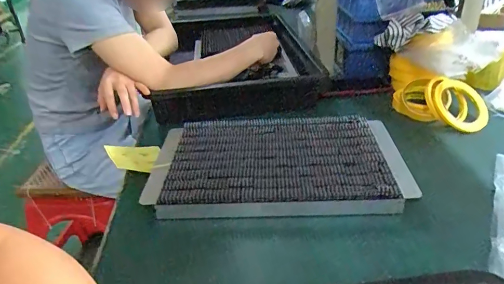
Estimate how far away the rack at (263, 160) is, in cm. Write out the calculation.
Opposite edges: (140, 195), (421, 190)
Real size ≈ 44.5 cm
Apparent size = √((421 − 140)² + (195 − 190)²) = 281 px
Focal length ≈ 380 px
Depth = focal length × real size ÷ apparent size = 380 × 44.5 ÷ 281 = 60.2 cm
